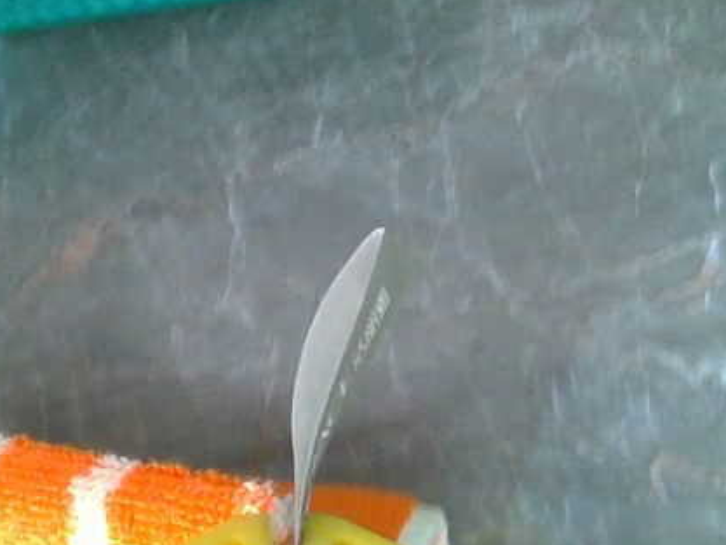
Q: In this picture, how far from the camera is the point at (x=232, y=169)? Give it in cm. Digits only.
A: 22
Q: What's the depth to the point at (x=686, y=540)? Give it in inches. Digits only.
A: 7
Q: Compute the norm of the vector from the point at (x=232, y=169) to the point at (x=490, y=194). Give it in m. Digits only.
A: 0.08
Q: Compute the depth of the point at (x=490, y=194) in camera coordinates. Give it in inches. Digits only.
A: 8
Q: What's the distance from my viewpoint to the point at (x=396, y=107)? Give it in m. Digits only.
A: 0.21
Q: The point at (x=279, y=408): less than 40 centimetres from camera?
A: Yes
